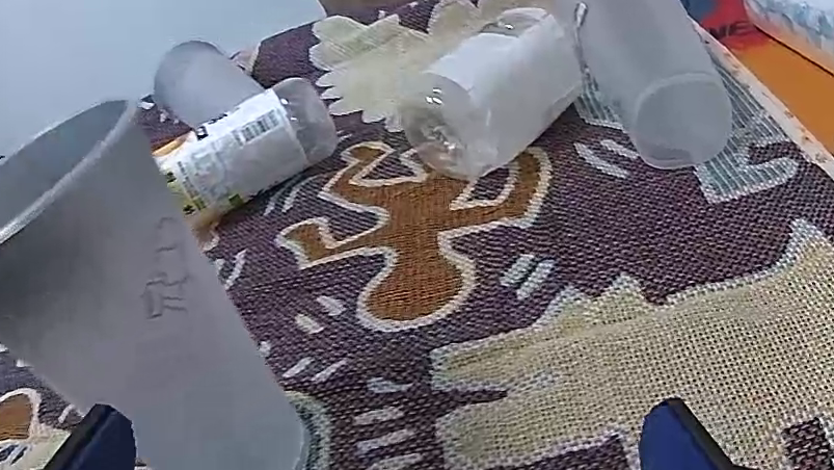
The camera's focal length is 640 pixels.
<question>The white bottle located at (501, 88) is the target. Does the frosted cup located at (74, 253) need to go farther from the camera or closer to it to reach it? Answer with one word.</question>
<answer>farther</answer>
<question>In the image, does the frosted cup appear up or down from the white bottle?</question>
<answer>down</answer>
<question>Is the white bottle narrower than 10 centimetres or not?</question>
<answer>yes</answer>
<question>Is the frosted cup positioned on the right or on the left of the white bottle, as seen in the image?</question>
<answer>left</answer>
